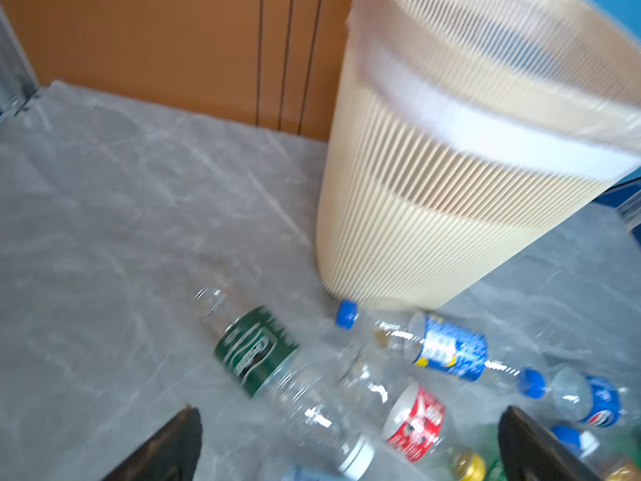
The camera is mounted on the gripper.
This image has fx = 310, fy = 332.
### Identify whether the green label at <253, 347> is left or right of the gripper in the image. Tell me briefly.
My answer: left.

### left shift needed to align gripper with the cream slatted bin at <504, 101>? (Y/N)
N

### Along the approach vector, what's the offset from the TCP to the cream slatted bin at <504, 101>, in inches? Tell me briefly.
4.6 inches more.

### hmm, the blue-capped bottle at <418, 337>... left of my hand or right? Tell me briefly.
Right for the blue-capped bottle at <418, 337>.

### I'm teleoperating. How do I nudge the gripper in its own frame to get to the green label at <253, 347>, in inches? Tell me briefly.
You'd move 3.4 inches left, 4.4 inches down and 6.0 inches forward.

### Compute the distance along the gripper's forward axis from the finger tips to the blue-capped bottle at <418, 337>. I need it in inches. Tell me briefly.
Something like 7.9 inches.

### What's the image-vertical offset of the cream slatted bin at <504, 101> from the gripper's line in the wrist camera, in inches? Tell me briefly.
A correction of 3.1 inches up.

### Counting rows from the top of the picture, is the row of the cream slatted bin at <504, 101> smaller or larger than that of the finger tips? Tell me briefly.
The row number is smaller for the cream slatted bin at <504, 101>.

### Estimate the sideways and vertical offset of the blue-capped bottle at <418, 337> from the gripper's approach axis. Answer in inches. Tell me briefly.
Move 3.1 inches right and 5.8 inches down.

